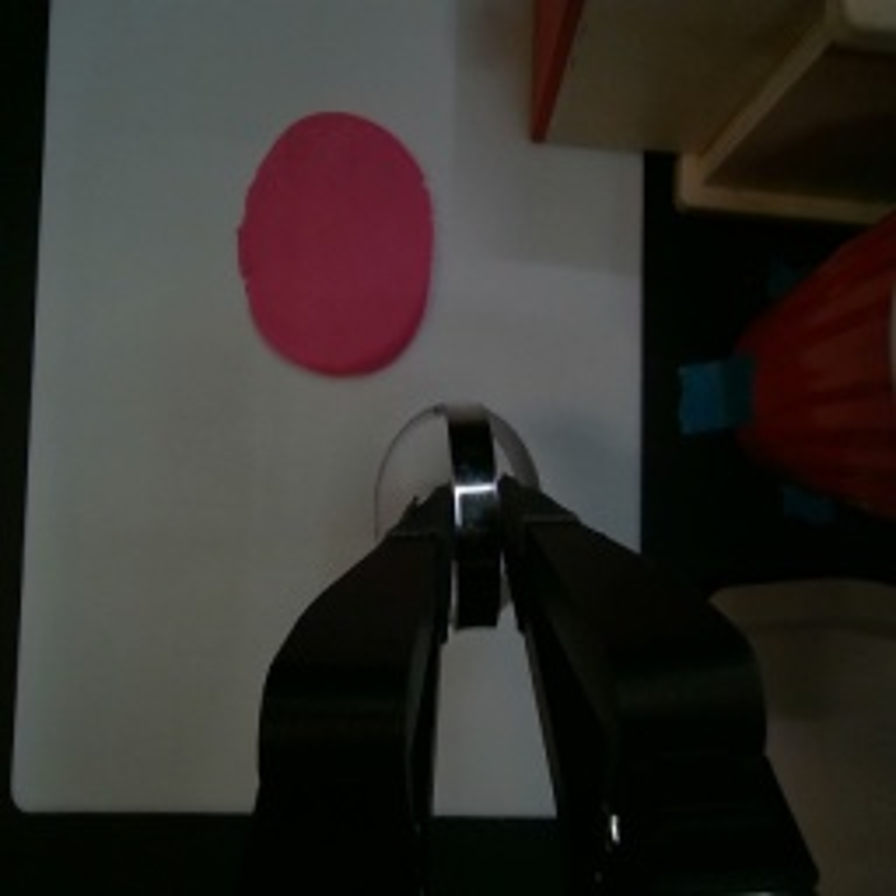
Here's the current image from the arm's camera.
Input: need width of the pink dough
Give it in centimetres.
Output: 8.5 cm.
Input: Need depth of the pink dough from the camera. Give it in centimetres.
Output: 24.0 cm.
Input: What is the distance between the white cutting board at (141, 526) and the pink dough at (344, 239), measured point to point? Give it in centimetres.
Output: 12.9 cm.
